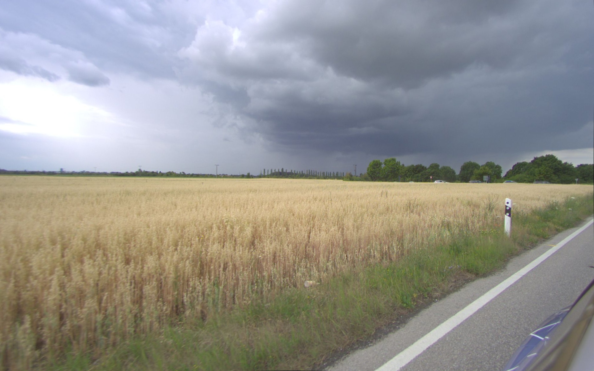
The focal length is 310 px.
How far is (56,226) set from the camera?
12.7 ft

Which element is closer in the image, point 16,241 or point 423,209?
point 16,241

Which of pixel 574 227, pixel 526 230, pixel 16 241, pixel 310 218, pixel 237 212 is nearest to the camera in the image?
pixel 16 241

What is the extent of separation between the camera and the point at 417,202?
965 cm

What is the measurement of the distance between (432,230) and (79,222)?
688cm

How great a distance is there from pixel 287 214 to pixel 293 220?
0.69 m

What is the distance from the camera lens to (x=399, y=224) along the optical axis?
22.3 feet

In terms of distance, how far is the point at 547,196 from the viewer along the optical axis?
15666 mm

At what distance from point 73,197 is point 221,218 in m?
5.14

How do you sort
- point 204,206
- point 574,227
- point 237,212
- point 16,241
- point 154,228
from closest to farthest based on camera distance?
point 16,241
point 154,228
point 237,212
point 204,206
point 574,227

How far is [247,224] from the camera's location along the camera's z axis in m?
5.47

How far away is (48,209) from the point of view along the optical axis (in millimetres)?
5768

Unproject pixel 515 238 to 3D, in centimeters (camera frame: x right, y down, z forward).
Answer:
(530, 129, 732)

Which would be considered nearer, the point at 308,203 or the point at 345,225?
the point at 345,225

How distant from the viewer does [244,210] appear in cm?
633

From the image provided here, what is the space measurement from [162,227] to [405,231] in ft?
16.9

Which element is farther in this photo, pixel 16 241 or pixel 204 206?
pixel 204 206

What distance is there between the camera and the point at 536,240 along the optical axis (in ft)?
25.0

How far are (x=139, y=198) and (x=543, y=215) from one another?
13.0 m

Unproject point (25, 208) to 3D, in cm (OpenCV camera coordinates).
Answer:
(-562, 54, 646)

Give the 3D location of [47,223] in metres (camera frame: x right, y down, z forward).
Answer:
(-3.75, 0.60, 4.68)

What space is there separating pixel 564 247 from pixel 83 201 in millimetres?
11295

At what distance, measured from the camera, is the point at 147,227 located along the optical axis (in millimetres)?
4281
